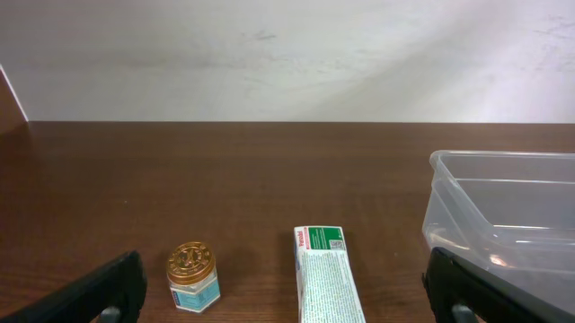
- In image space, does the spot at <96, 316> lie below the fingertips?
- yes
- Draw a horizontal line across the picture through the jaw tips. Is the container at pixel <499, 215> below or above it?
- above
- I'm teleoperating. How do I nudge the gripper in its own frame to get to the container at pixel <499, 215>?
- 0.253 m to the right; 0.137 m down; 0.211 m forward
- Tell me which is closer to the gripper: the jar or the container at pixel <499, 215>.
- the jar
